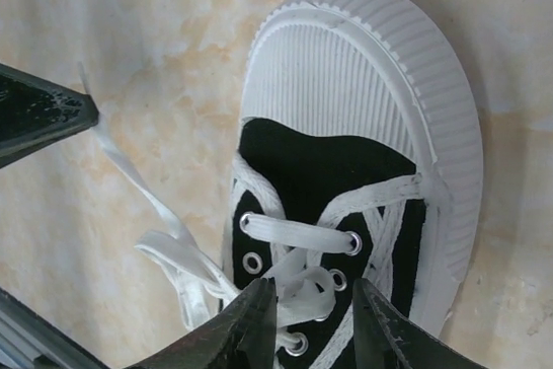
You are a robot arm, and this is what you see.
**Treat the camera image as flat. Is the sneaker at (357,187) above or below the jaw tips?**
above

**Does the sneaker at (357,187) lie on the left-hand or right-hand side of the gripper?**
right

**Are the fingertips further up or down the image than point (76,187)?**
down

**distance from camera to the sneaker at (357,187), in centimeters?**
14.9 cm

